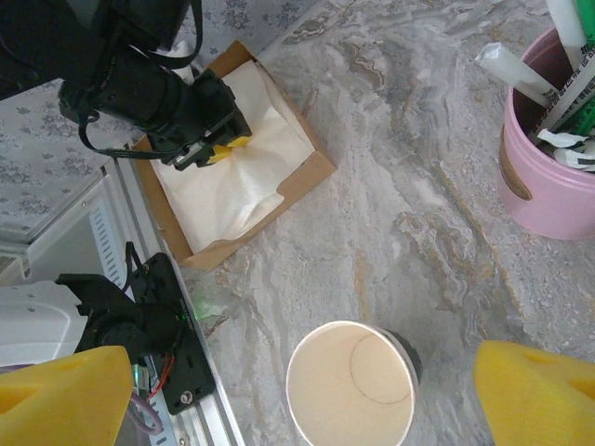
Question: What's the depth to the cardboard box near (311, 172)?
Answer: 15.4 in

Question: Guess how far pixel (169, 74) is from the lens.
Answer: 12.2 in

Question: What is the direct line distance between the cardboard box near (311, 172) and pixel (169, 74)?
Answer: 6.5 in

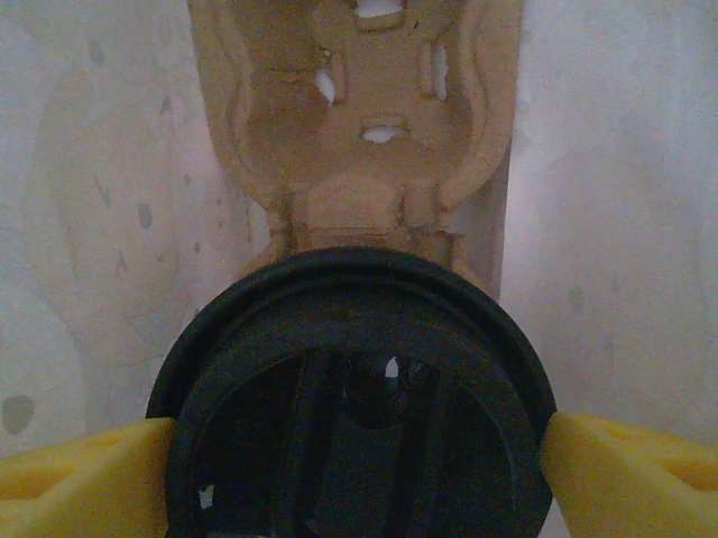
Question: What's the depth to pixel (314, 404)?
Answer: 3.6 in

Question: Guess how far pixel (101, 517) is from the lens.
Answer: 2.6 in

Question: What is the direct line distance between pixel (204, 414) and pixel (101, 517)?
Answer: 0.9 in

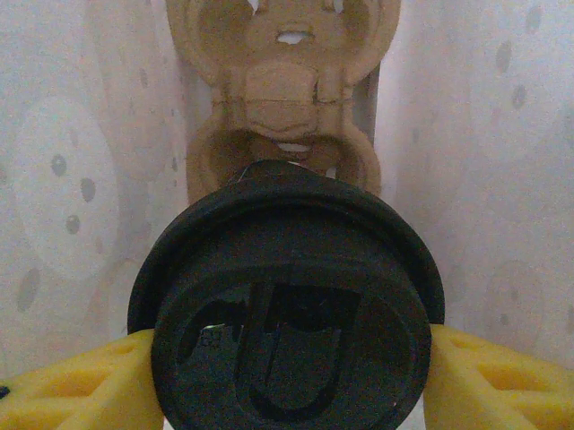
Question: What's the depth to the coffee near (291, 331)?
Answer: 3.0 in

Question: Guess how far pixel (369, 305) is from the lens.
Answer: 3.0 in

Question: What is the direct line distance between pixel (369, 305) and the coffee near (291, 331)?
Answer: 0.7 in

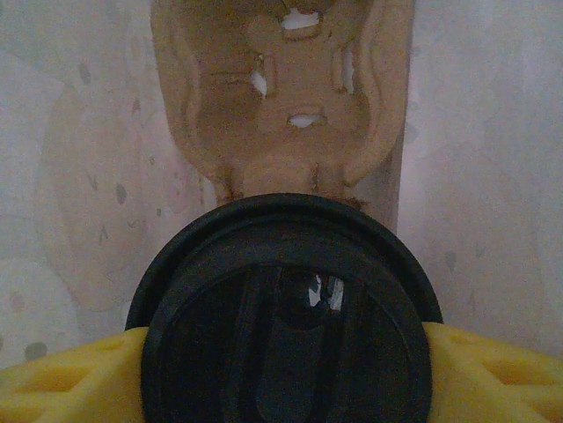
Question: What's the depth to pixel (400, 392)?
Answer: 3.1 in

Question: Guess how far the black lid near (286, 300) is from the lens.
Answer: 3.1 in

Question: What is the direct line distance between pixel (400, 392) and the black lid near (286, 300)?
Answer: 1.3 in

